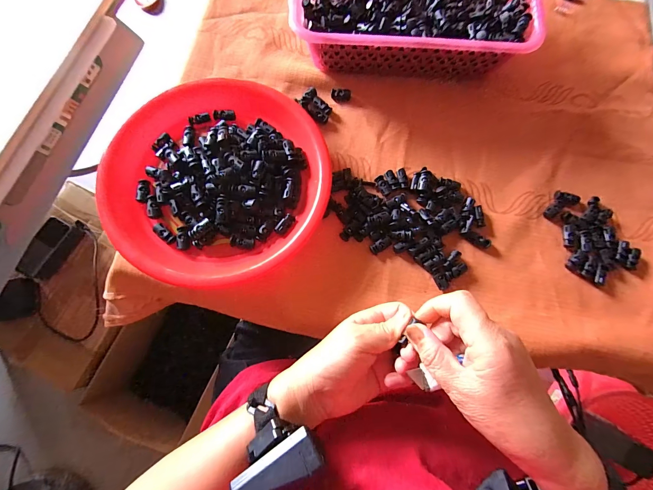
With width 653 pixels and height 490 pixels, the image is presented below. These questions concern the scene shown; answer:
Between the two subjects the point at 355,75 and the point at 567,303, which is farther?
the point at 355,75

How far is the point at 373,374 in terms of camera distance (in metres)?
0.29

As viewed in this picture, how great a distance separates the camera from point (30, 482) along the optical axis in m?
0.71

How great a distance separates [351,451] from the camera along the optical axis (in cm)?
27.6

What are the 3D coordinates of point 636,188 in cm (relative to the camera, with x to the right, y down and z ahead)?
(40.2, -7.4, 38.6)

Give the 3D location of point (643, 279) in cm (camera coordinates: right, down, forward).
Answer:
(38.6, 4.2, 36.3)

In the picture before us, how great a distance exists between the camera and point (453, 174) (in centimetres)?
39.0

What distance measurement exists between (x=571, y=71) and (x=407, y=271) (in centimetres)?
38.5

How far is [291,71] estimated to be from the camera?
41.8 centimetres

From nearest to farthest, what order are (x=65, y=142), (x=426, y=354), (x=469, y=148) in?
(x=426, y=354) < (x=469, y=148) < (x=65, y=142)

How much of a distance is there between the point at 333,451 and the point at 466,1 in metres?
0.57

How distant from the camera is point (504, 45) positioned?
14.05 inches

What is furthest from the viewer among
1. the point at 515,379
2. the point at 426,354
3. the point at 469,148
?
the point at 469,148

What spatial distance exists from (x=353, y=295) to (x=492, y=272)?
0.565ft

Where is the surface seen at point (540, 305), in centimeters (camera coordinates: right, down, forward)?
(25.4, 7.2, 35.5)

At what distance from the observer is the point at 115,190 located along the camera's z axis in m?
0.34

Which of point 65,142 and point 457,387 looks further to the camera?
point 65,142

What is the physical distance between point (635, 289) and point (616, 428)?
42.7 centimetres

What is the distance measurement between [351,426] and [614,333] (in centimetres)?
32.3

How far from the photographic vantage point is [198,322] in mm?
778

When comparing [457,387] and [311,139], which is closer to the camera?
[457,387]

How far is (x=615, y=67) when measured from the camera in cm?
42.8

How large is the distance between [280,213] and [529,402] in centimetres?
28.5
